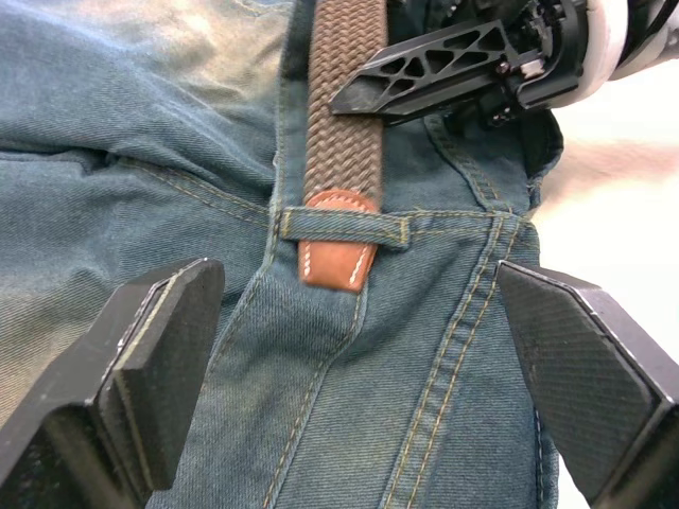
<question>Report the depth value at the spot at pixel (171, 392). Round it.</question>
<answer>~7 centimetres</answer>
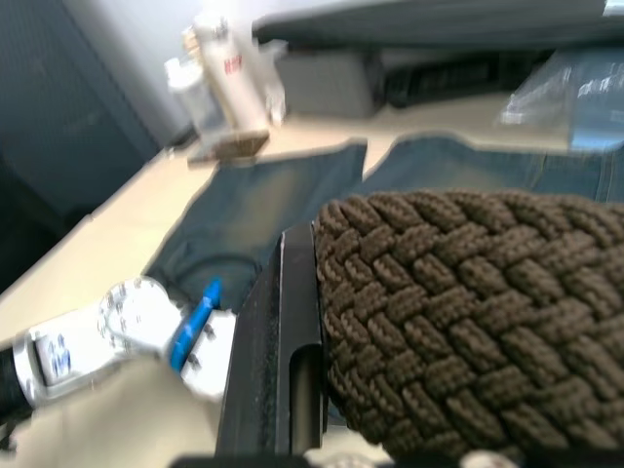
<question>Report the depth value at the spot at pixel (119, 335). Round it.</question>
<answer>~29 centimetres</answer>
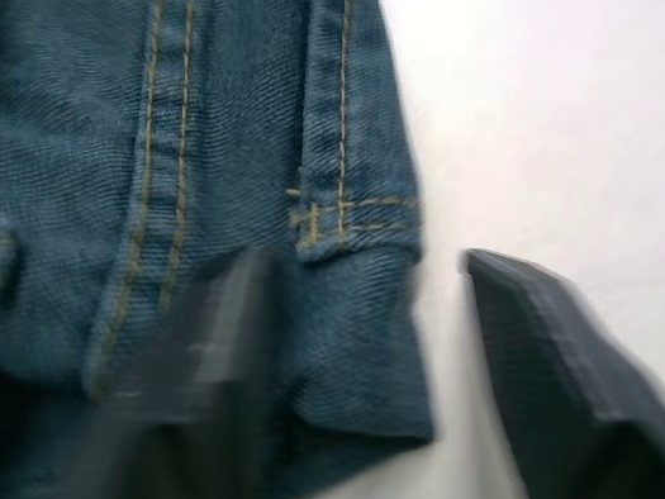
<question>Report the depth value at the spot at pixel (307, 233). Round it.</question>
<answer>~10 centimetres</answer>
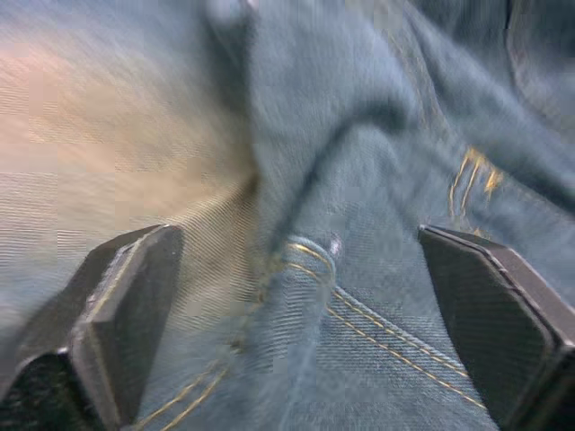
<question>Report the depth value at the spot at pixel (524, 277). Round it.</question>
<answer>~7 centimetres</answer>
